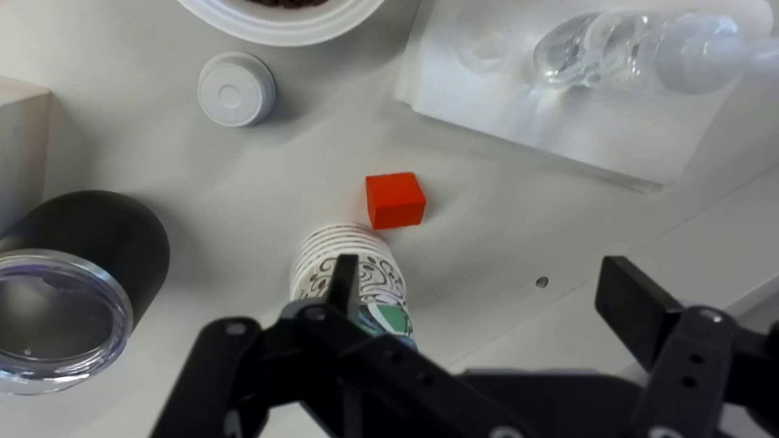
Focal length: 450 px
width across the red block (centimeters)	4.4
